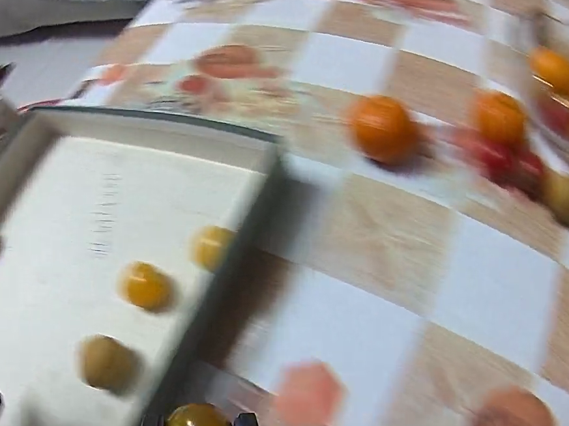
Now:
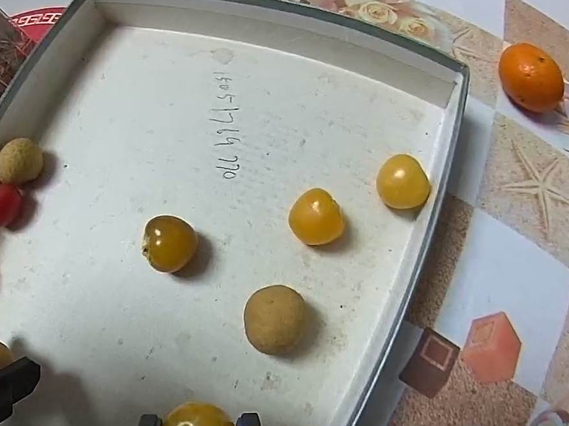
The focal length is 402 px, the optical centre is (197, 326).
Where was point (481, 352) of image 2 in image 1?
[292, 397]
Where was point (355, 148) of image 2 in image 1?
[193, 227]
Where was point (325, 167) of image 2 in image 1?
[167, 244]
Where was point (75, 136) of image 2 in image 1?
[17, 224]
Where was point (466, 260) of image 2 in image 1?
[283, 313]
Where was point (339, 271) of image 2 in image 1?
[160, 327]
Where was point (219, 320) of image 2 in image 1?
[77, 363]
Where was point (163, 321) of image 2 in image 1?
[44, 362]
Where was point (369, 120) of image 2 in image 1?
[211, 201]
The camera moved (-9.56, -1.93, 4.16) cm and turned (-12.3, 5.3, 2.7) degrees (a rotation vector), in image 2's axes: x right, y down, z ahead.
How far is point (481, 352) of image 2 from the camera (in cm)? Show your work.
Same point in image 1: (292, 397)
Lens distortion: too large to triangulate
Depth ≈ 14.2 cm
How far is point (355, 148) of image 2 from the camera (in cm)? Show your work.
Same point in image 1: (193, 227)
Lens distortion: too large to triangulate
Depth ≈ 15.7 cm
